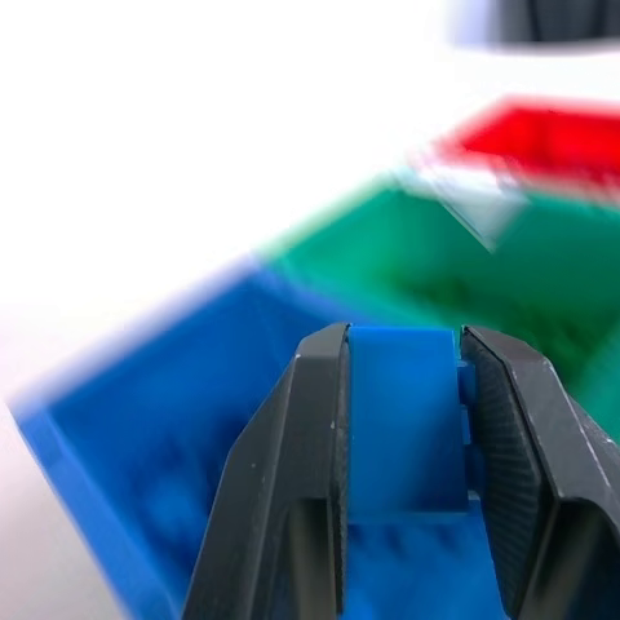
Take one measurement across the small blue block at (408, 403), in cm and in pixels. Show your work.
Real span: about 2.9 cm
Edge pixels: (408, 328), (408, 512)
Span in pixels = 512 - 328 = 184 px
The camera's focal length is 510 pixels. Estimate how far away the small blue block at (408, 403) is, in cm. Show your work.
Distance = focal length * real span / span in pixels = 510 * 2.9 / 184 = 8.0 cm
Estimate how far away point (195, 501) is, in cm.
21.0
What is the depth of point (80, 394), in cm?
20.0
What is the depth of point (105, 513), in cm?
16.0
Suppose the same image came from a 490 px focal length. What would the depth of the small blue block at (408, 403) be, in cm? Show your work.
Distance = focal length * real span / span in pixels = 490 * 2.9 / 184 = 7.7 cm
